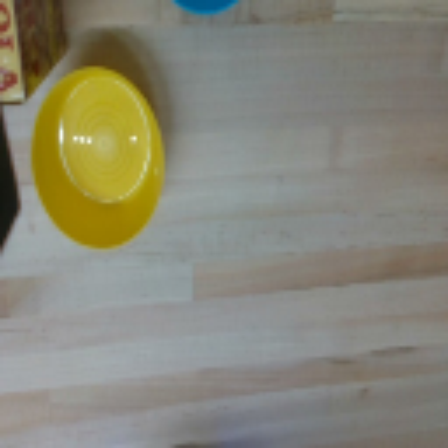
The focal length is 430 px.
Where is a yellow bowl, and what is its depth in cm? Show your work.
Location: (103, 155)
Edges: (33, 157), (162, 157)
Size in the image = 162 - 33 = 129 px
Actual size ~ 11.4 cm
Distance from the camera = focal length * actual size / size in the image = 430 * 11.4 / 129 = 38.0 cm
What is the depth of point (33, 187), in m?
0.424
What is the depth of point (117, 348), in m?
0.488
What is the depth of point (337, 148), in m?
0.455
